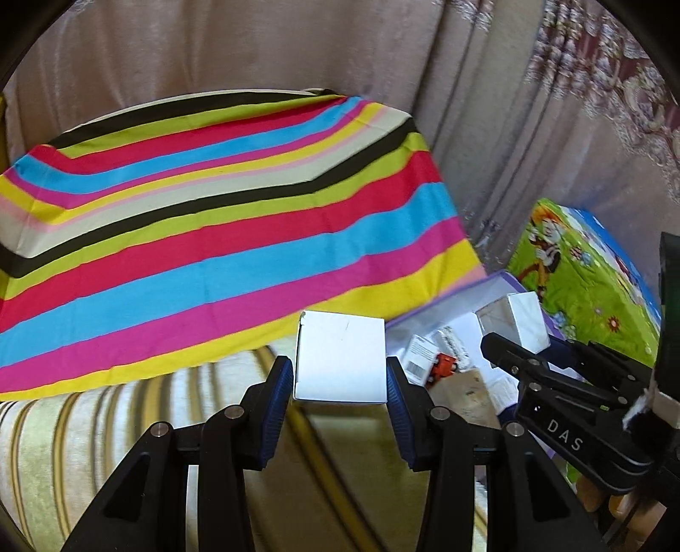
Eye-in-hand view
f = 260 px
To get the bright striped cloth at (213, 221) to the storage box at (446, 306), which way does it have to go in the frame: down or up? down
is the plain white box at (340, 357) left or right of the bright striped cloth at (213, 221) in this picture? right
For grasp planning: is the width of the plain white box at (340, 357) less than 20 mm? no
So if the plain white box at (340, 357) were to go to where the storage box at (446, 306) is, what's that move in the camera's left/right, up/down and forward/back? right 151 mm; up 9 mm; forward 229 mm
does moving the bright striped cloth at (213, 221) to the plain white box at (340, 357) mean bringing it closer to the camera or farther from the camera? closer
